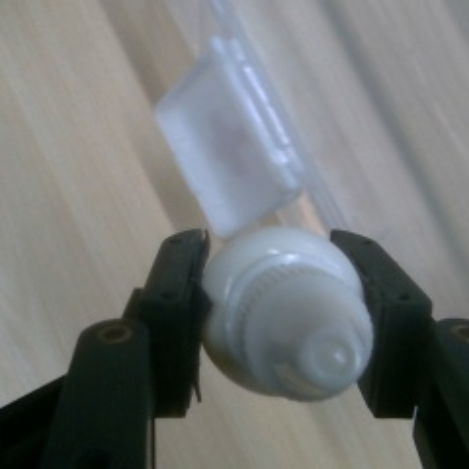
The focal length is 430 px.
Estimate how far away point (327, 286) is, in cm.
7.4
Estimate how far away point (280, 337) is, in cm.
7.1
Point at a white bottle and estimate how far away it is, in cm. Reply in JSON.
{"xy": [288, 331], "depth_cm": 7.0}
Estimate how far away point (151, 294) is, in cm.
7.9
